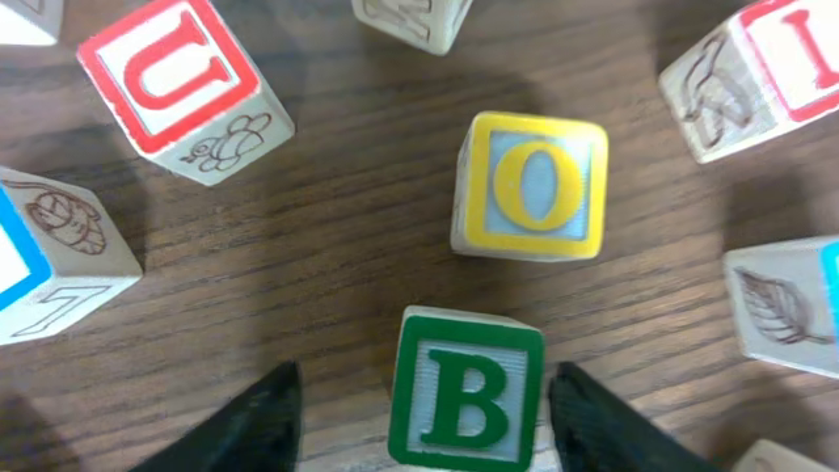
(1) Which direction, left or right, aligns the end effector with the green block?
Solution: Right!
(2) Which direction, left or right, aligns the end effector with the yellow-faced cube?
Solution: Right!
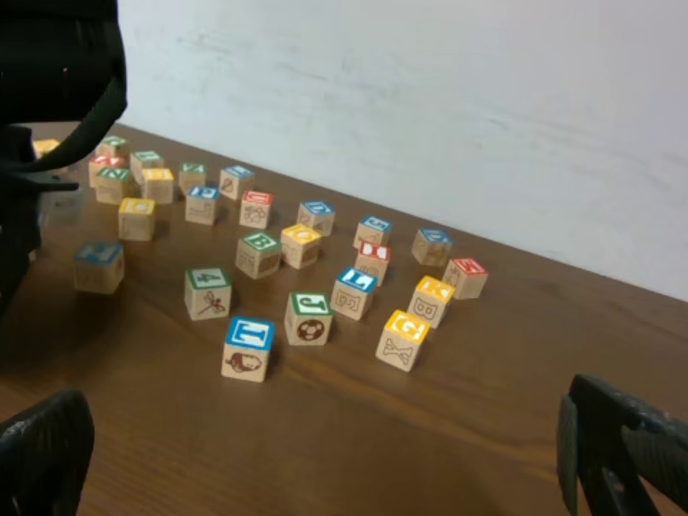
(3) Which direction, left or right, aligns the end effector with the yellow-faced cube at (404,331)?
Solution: Right!
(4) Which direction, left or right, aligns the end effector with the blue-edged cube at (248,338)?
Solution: Left!
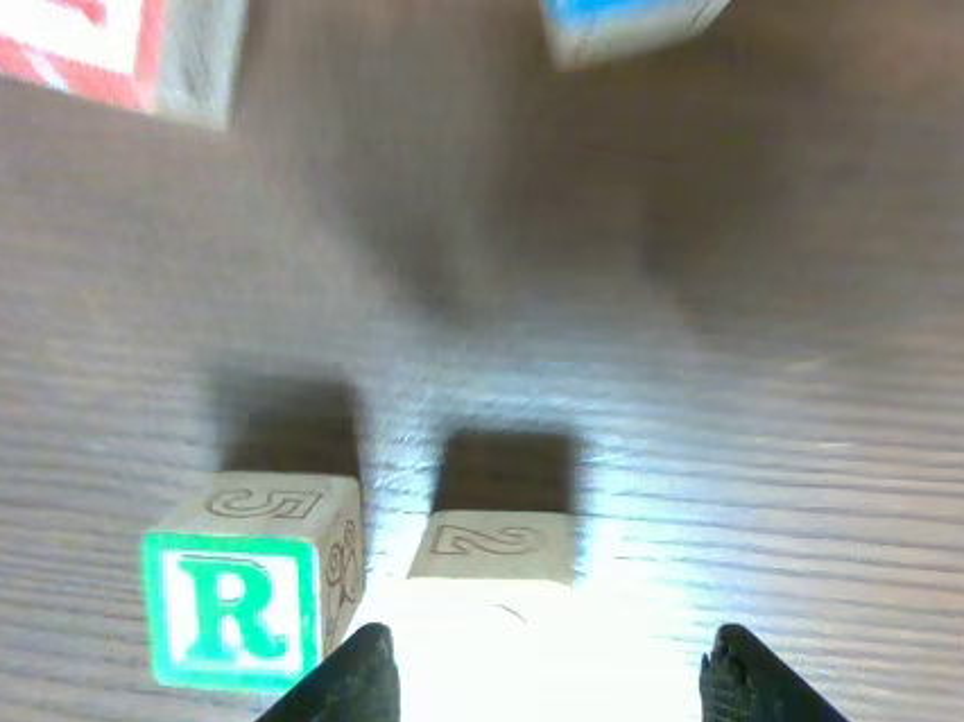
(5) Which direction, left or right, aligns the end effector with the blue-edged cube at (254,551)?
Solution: Left!
